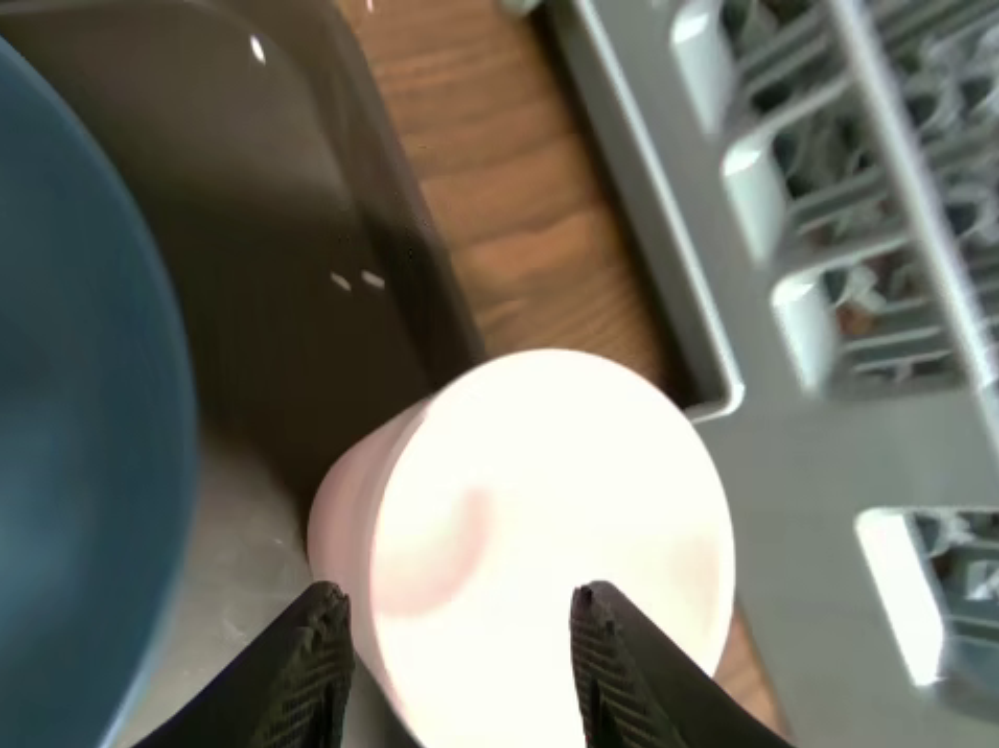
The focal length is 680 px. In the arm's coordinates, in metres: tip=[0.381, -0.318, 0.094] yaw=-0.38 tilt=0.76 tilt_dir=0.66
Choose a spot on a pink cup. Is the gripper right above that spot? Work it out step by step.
Pink cup: pixel (527, 489)
Where the gripper would land: (414, 605)
Gap right in the picture ≈ 0.021 m
Gap up in the picture ≈ 0.018 m
Picture right, in the arm's axes = (cos(yaw), sin(yaw)) = (cos(-0.38), sin(-0.38)) = (0.929, -0.371)
Picture up, in the arm's axes = (-sin(yaw), cos(yaw)) = (0.371, 0.929)
Move = gap right * picture right + gap up * picture up = 0.021 * (0.929, -0.371) + 0.018 * (0.371, 0.929) = (0.026, 0.009) m
New position = tip + move = (0.381, -0.318) + (0.026, 0.009) = (0.407, -0.309) m
Distance to move = sqrt(0.026^2 + 0.009^2) = 0.028 m
Lined up (within 0.02 m)? 0.028 >= 0.02, so no
